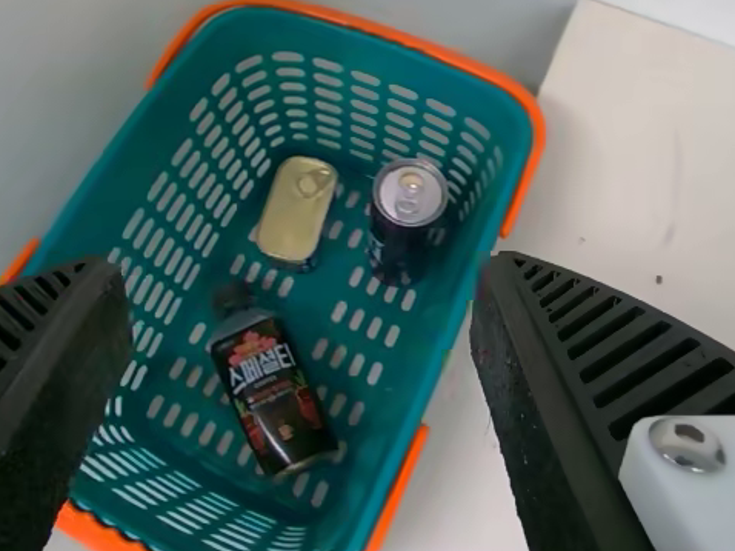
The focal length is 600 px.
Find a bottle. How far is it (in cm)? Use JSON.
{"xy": [269, 388], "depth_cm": 46.7}
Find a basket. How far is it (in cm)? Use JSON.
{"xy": [83, 203], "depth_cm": 39.0}
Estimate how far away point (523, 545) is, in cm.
36.0
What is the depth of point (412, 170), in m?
0.45
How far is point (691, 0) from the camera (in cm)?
47.4
